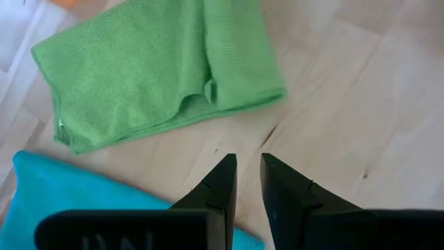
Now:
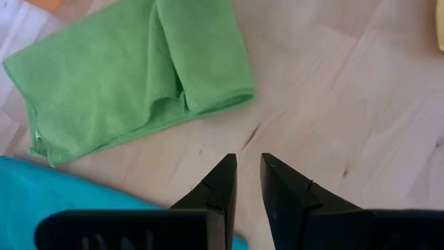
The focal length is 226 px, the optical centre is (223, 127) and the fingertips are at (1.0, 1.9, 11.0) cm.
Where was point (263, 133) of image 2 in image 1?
[282, 132]
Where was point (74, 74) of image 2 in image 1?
[99, 65]
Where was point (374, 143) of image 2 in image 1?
[396, 145]
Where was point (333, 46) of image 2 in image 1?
[355, 44]
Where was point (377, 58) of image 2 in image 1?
[400, 56]
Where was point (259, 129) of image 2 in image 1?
[277, 127]
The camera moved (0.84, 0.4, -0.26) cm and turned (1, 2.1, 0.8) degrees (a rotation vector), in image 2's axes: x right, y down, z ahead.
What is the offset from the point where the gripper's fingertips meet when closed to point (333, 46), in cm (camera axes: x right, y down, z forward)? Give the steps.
Same point in image 1: (355, 44)
Lens distortion: small
Without the rotation = (355, 44) rotated by (-1, -2.1, -0.8) degrees = (342, 48)
Disparity in x = 342 - 333 = 9 px, too small to triangulate
Depth by eye ≈ 21.3 cm
Right of the camera = (x - centre x) * depth / focal length = (333 - 223) * 21.3 / 226 = 10.4 cm
Down from the camera = (y - centre y) * depth / focal length = (46 - 127) * 21.3 / 226 = -7.6 cm
From the fingertips = (right, down, depth) - fingertips = (10.4, -7.6, 21.3) - (1.0, 1.9, 11.0) = (9.4, -9.5, 10.3) cm
Would the fingertips close on that exact spot? no
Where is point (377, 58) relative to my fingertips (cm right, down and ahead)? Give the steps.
Same point in image 1: (400, 56)
Lens distortion: small, but the parallax is too slight for a reliable depth
Depth by eye ≈ 20.5 cm
Right of the camera = (x - centre x) * depth / focal length = (377 - 223) * 20.5 / 226 = 14.0 cm
Down from the camera = (y - centre y) * depth / focal length = (58 - 127) * 20.5 / 226 = -6.3 cm
From the fingertips = (right, down, depth) - fingertips = (14.0, -6.3, 20.5) - (1.0, 1.9, 11.0) = (13.0, -8.2, 9.5) cm
Would the fingertips close on that exact spot? no
